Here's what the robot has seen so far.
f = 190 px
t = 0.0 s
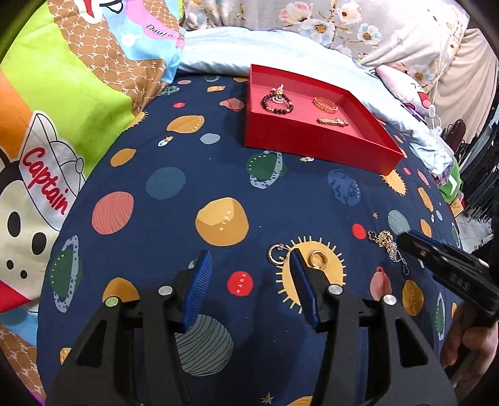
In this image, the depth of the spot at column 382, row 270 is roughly 16 centimetres.
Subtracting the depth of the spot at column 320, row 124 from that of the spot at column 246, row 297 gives -17 centimetres.
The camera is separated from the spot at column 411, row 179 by 28 centimetres.
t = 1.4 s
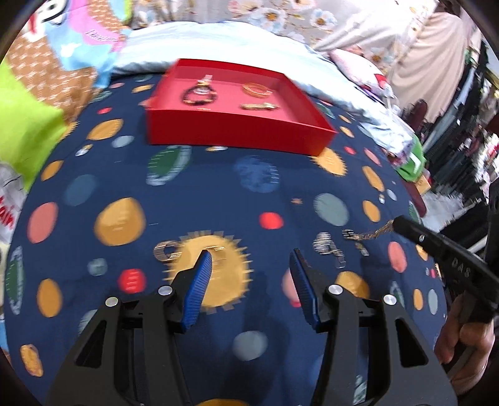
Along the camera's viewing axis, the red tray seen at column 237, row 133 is 22 centimetres out.
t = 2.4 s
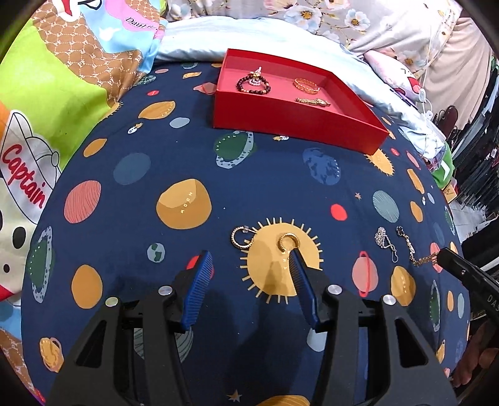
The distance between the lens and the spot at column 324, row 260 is 15 centimetres.
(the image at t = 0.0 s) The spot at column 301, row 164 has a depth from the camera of 23 centimetres.
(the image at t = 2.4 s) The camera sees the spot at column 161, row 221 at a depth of 14 centimetres.
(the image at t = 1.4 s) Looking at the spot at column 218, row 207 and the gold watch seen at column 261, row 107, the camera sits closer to the spot at column 218, row 207.
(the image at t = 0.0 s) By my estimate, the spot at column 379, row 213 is 21 centimetres from the camera.
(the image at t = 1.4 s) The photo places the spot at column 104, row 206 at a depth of 15 centimetres.
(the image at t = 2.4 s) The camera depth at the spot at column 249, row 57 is 31 centimetres.
